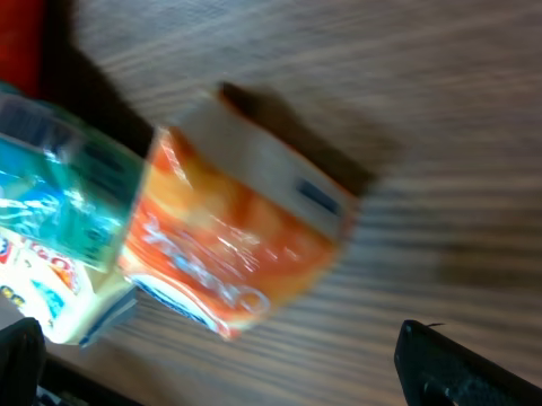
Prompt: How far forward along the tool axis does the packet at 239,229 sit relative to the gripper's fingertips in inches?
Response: about 0.2in

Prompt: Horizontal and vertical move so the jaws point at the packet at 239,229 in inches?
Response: right 0.2in; up 1.1in

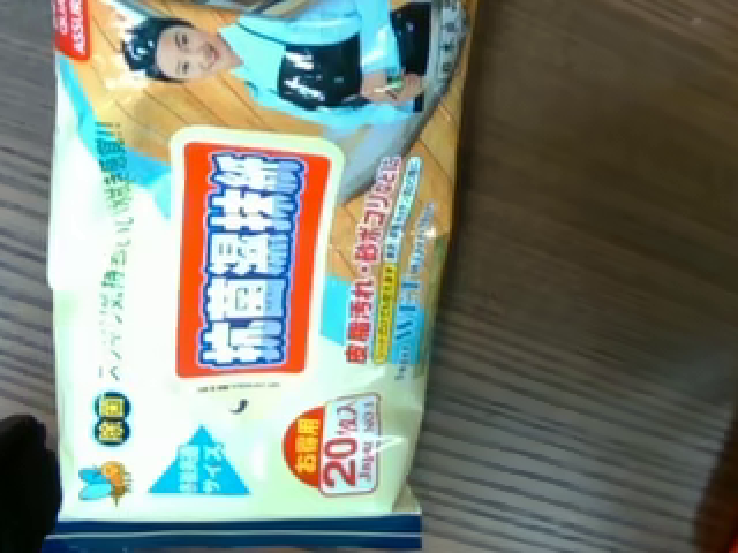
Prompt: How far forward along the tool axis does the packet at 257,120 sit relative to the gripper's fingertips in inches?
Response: about 4.9in

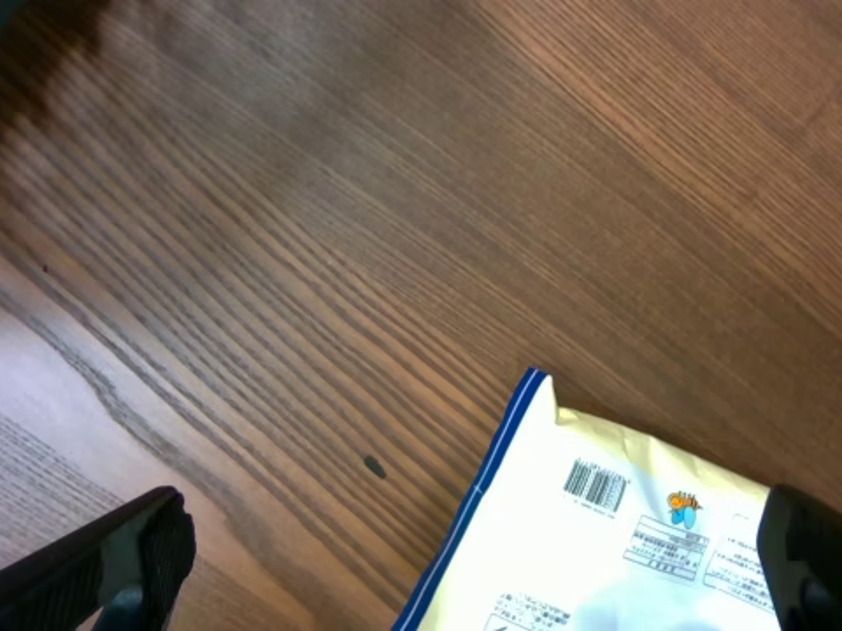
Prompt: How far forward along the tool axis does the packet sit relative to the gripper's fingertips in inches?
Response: about 4.2in

